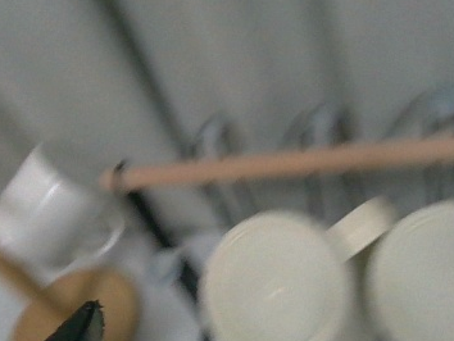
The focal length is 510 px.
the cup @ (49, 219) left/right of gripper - left
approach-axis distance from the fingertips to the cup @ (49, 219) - 0.19 meters
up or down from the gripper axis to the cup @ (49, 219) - down
